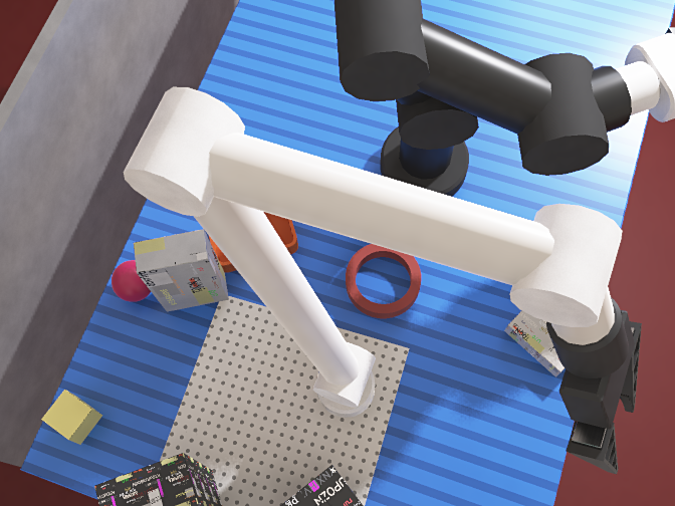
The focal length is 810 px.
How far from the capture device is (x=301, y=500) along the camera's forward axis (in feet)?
3.078

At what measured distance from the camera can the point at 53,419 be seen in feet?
3.312

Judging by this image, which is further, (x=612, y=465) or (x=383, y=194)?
(x=612, y=465)

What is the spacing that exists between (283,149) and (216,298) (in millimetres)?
604

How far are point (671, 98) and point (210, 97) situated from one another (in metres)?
0.603

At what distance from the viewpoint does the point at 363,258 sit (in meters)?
1.098

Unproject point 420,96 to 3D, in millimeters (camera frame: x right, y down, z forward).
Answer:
(95, -179, 925)

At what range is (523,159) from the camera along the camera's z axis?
0.900 metres

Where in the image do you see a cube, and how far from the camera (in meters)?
(71, 417), 1.010 meters

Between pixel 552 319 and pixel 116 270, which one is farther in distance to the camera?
pixel 116 270

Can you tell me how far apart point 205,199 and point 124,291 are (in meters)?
0.604

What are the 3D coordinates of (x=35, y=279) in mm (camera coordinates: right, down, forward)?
(-473, 42, 1254)

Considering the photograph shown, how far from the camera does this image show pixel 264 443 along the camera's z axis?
1.035m

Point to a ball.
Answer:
(129, 282)

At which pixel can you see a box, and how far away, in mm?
(181, 270), 973 mm

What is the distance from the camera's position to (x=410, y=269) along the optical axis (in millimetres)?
1090

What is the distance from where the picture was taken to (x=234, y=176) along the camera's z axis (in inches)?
19.79

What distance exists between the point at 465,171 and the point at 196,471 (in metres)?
0.544

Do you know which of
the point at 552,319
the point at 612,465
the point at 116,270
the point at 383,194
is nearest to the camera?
the point at 383,194

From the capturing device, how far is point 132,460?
1.034 meters
